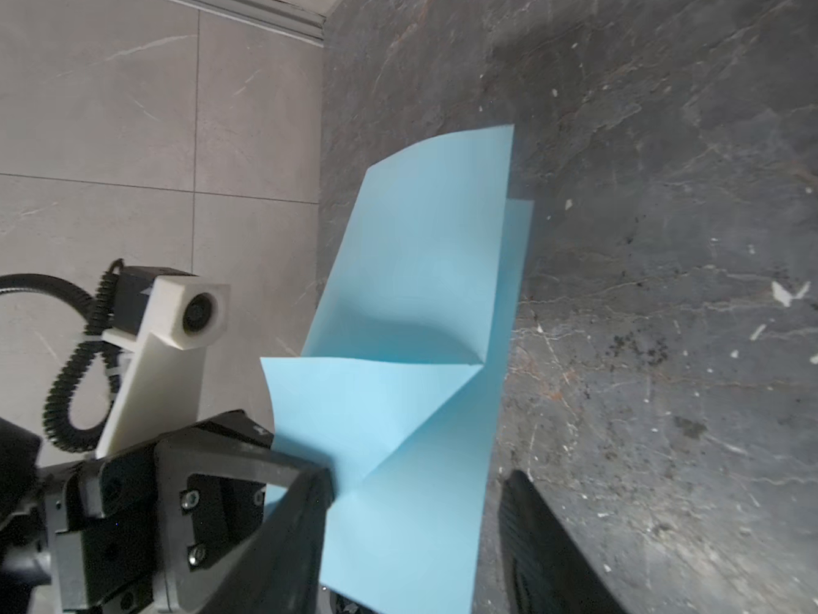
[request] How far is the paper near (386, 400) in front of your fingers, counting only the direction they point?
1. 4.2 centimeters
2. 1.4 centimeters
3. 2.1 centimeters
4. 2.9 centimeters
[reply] 1
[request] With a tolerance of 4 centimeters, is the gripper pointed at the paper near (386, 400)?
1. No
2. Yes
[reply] 2
